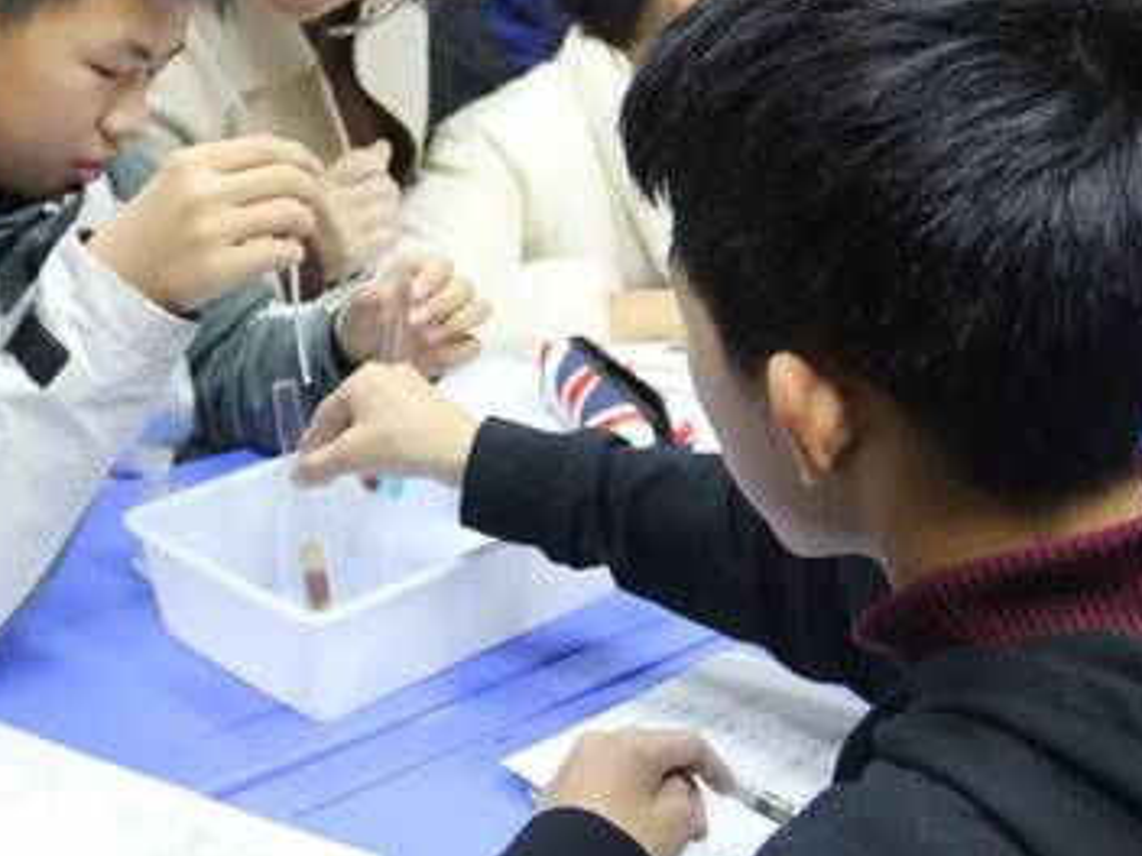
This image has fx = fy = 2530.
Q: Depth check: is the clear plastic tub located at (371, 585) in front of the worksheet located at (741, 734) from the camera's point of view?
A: No
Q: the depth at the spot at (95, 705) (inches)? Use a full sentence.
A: The spot at (95, 705) sits 60.8 inches from the camera.
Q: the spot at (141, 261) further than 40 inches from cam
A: Yes
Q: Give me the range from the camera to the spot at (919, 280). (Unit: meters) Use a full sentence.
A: Seen from the camera, the spot at (919, 280) lies at a depth of 1.170 meters.
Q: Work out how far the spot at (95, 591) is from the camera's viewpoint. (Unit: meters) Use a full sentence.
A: Looking through the camera, the spot at (95, 591) is about 1.686 meters away.
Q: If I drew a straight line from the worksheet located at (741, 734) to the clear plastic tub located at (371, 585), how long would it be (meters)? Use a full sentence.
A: The clear plastic tub located at (371, 585) lies at a distance from the worksheet located at (741, 734) of about 0.331 meters.
